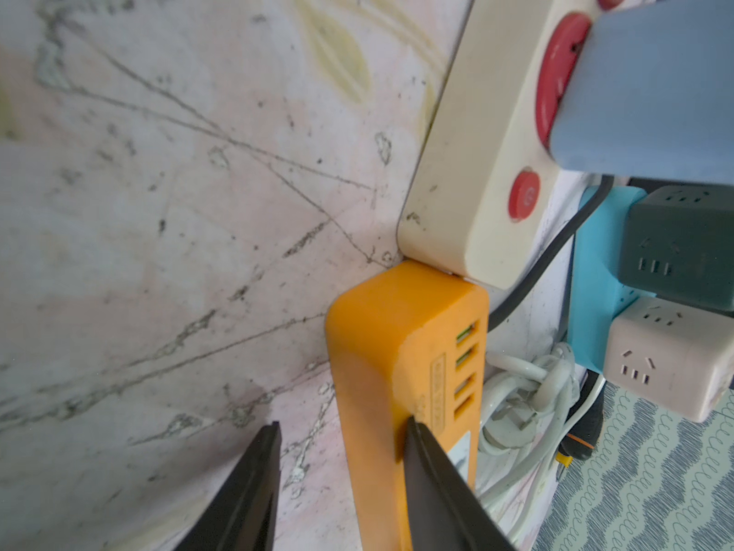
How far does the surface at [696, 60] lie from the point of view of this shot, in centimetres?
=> It's 7.9 centimetres away.
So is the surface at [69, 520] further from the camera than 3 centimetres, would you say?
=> yes
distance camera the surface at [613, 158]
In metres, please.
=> It's roughly 0.095 metres from the lens.
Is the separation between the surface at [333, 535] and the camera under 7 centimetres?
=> no
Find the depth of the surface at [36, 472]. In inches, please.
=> Estimated at 2.4 inches.
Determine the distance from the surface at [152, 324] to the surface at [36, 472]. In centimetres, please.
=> That's roughly 3.5 centimetres.
